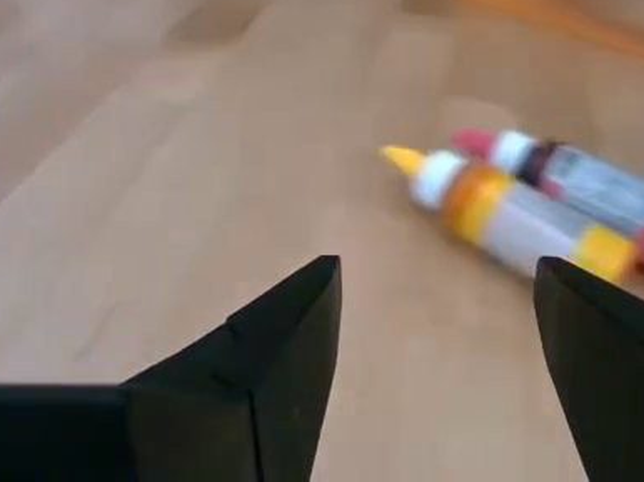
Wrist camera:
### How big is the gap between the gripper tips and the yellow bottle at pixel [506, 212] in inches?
5.1 inches

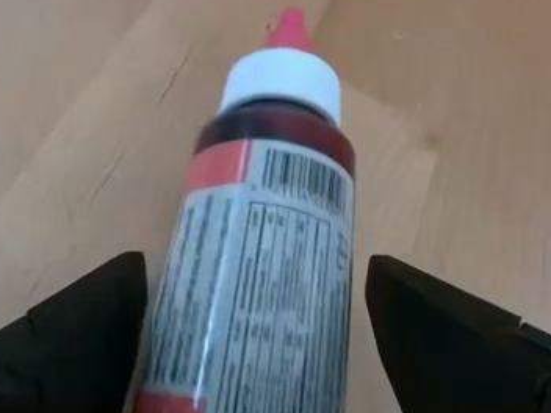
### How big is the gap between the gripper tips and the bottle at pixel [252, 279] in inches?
1.3 inches

